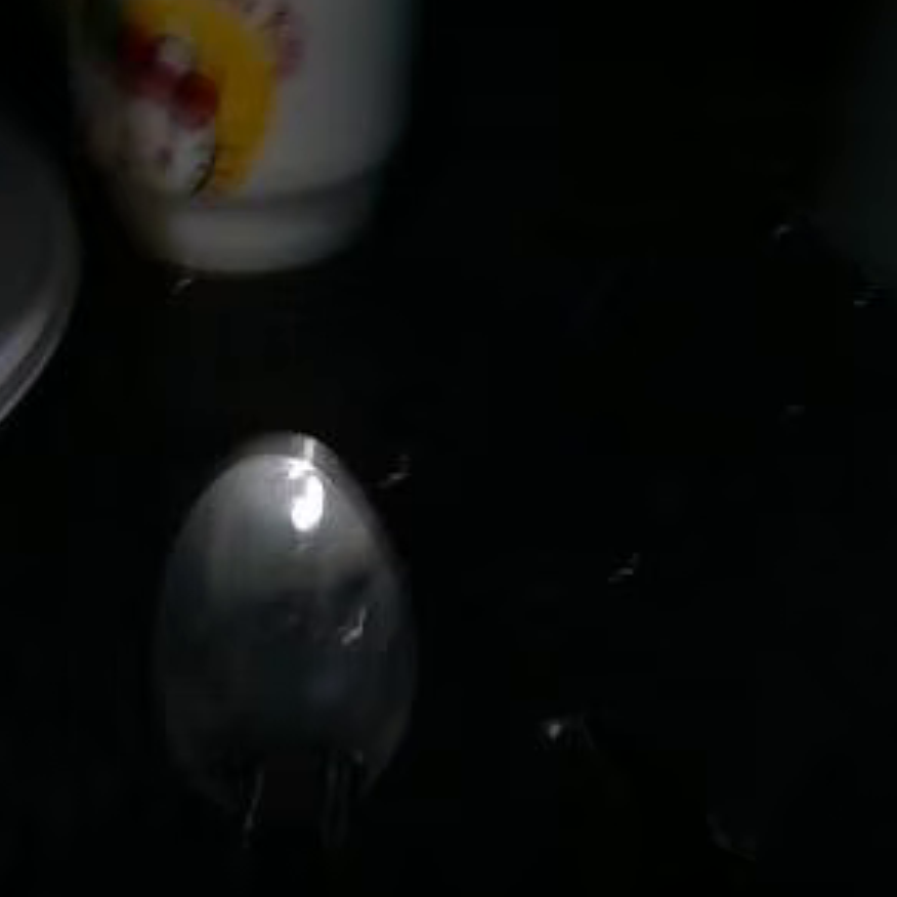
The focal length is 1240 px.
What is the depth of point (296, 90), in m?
0.268
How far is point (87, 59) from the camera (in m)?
0.270
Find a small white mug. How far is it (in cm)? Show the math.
Location: (235, 10)
Edge pixels: (72, 69), (407, 69)
Size in pixels = 407 − 72 = 335 px
Real size ≈ 7.5 cm
Distance from the camera = focal length × real size ÷ size in pixels = 1240 × 7.5 ÷ 335 = 27.8 cm
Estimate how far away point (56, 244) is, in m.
0.285
